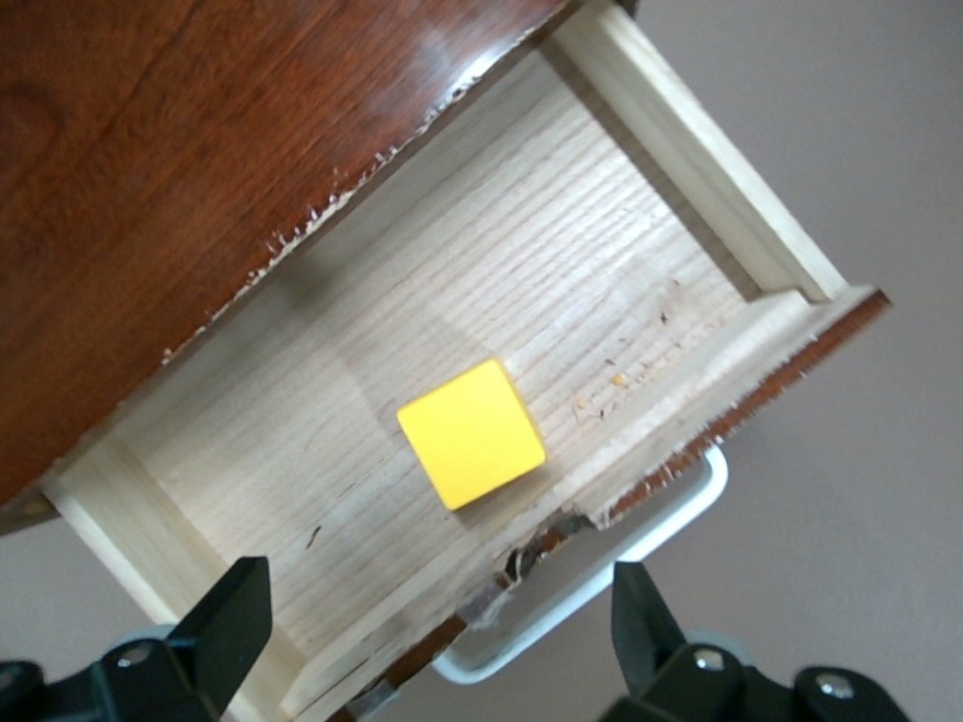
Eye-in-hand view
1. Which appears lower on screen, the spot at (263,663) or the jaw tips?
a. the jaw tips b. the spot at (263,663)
b. the spot at (263,663)
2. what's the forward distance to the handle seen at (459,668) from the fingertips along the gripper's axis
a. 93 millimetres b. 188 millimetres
a. 93 millimetres
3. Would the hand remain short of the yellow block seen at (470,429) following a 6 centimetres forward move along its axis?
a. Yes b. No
a. Yes
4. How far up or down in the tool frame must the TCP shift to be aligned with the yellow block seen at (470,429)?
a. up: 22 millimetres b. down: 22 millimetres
a. up: 22 millimetres
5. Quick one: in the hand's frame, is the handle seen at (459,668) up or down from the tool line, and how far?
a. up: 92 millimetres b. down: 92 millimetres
b. down: 92 millimetres
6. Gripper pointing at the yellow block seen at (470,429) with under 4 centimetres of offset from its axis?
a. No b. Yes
b. Yes
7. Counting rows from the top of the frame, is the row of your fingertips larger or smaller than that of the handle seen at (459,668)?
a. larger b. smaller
b. smaller
